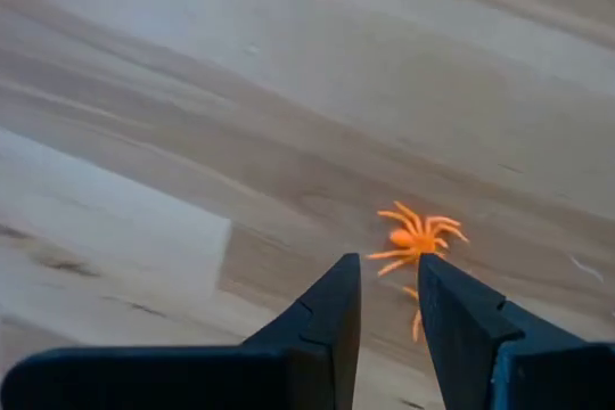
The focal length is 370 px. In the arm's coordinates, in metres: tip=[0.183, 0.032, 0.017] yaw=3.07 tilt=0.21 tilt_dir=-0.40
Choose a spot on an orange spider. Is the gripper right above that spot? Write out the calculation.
Orange spider: pixel (415, 237)
Spot straight below the gripper: (405, 228)
Error right in the picture ≈ 0.003 m
Error up in the picture ≈ -0.004 m
Picture right, in the arm's axes = (cos(yaw), sin(yaw)) = (cos(3.07), sin(3.07)) = (-0.997, 0.072)
Picture up, in the arm's axes = (-sin(yaw), cos(yaw)) = (-0.072, -0.997)
Move = error right · picture right + error up · picture up = 0.003 · (-0.997, 0.072) + (-0.004) · (-0.072, -0.997) = (-0.003, 0.004) m
Goal = tip + move = (0.183, 0.032) + (-0.003, 0.004) = (0.180, 0.036) m
Length of the move = √((-0.003)² + 0.004²) = 0.005 m
Lined up (within 0.02 m)? 0.005 < 0.02, so yes
